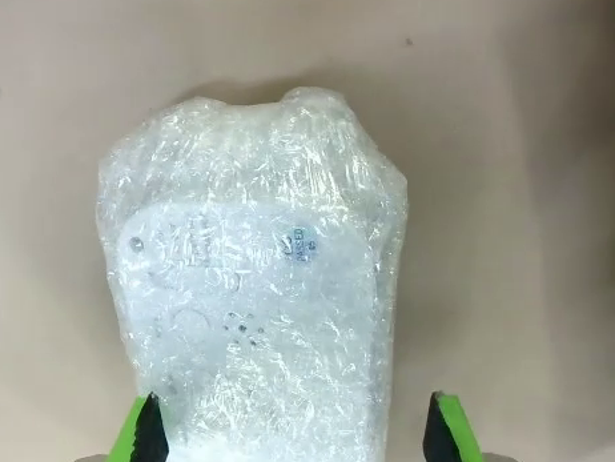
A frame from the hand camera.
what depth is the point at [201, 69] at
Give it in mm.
149 millimetres
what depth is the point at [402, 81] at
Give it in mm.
149 millimetres
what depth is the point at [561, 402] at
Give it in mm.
198 millimetres
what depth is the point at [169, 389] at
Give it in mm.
135 millimetres
